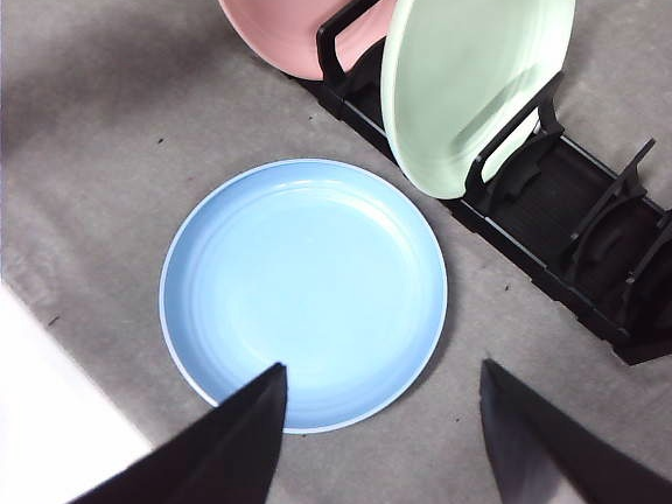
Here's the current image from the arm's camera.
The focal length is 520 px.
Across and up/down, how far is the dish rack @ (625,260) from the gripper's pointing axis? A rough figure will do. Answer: Right 19 cm / down 8 cm.
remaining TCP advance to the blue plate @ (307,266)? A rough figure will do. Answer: Approximately 26 cm.
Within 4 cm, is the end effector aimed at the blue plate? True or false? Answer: False.
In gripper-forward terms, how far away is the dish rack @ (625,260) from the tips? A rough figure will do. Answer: Approximately 28 cm.
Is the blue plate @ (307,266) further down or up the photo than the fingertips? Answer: Up.
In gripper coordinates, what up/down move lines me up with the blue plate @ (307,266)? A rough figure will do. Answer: Down 8 cm.
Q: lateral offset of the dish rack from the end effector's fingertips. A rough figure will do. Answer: Right 19 cm.
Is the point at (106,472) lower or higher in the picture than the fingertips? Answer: Lower.
